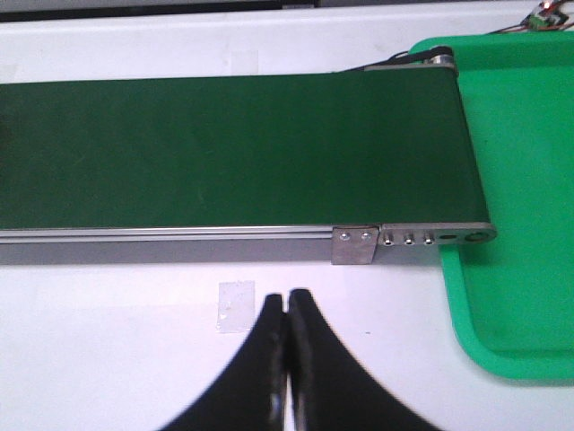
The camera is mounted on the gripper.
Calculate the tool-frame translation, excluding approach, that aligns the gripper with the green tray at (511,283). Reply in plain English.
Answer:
The in-plane displacement from the gripper axis to the green tray at (511,283) amounts to 176 mm to the right and 111 mm down.
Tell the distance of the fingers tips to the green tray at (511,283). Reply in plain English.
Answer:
Right now, the green tray at (511,283) is 298 mm from the gripper tips.
